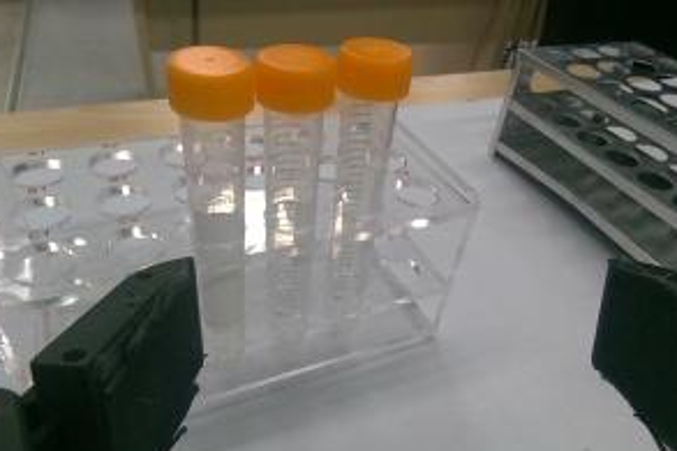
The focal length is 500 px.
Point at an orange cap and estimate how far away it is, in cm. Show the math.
Location: (209, 70)
Edges: (167, 84), (253, 84)
Apparent span = 253 - 167 = 86 px
True span: about 2.0 cm
Depth = focal length * true span / apparent span = 500 * 2.0 / 86 = 11.6 cm
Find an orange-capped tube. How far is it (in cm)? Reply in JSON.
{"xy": [294, 65], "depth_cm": 12.3}
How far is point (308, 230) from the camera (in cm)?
15.9
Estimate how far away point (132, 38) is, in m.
2.330
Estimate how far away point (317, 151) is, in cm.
14.2
